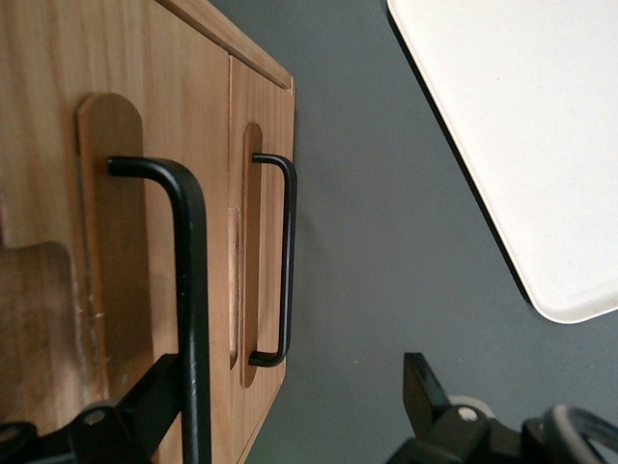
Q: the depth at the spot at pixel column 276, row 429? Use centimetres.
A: approx. 47.8 centimetres
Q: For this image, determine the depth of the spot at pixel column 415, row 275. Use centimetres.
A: approx. 40.2 centimetres
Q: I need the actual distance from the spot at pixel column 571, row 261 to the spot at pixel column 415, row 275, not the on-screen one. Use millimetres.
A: approx. 151 millimetres
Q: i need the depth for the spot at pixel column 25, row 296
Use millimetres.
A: approx. 106 millimetres
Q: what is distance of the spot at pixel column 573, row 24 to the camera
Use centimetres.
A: approx. 32.8 centimetres
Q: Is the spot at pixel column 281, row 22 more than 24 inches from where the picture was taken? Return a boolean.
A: false
